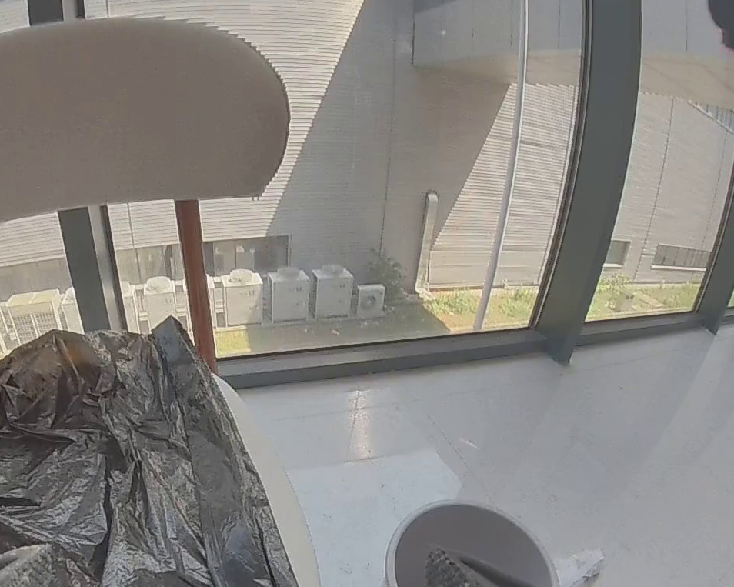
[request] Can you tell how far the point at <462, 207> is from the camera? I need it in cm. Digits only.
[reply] 123.9
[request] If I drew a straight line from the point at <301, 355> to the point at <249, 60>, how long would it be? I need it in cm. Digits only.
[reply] 92.7
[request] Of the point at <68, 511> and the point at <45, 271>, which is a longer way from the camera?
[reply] point at <45, 271>
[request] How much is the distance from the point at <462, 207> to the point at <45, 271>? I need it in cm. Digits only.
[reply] 114.9
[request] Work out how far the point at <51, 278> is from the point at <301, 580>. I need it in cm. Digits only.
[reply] 90.9
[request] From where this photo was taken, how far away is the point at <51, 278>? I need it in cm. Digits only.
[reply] 74.8
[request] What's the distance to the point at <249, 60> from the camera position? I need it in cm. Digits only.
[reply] 29.4
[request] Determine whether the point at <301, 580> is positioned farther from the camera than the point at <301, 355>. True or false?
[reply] false
